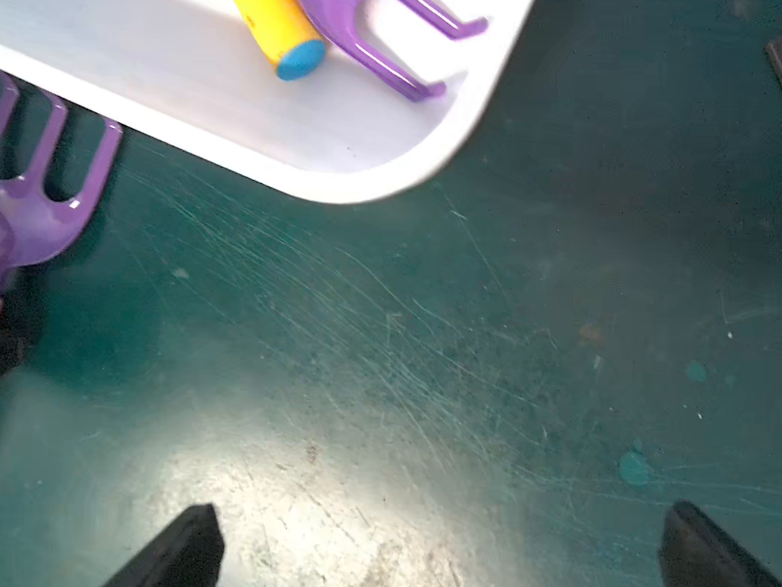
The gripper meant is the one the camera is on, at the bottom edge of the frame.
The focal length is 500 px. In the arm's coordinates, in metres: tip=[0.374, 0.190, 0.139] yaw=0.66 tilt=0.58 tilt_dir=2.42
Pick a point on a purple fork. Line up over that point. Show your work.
Purple fork: pixel (15, 229)
Where the gripper would land: (467, 418)
Gap right in the picture ≈ -0.223 m
Gap up in the picture ≈ 0.081 m
Picture right, in the arm's axes = (cos(yaw), sin(yaw)) = (cos(0.66), sin(0.66)) = (0.790, 0.613)
Picture up, in the arm's axes = (-sin(yaw), cos(yaw)) = (-0.613, 0.790)
Move = gap right × picture right + gap up × picture up = -0.223 × (0.790, 0.613) + 0.081 × (-0.613, 0.790) = (-0.226, -0.073) m
Goal = tip + move = (0.374, 0.190) + (-0.226, -0.073) = (0.148, 0.117) m
Distance to move = √((-0.226)² + (-0.073)²) = 0.237 m
Lined up before the move (within 0.02 m)? 0.237 ≥ 0.02, so no
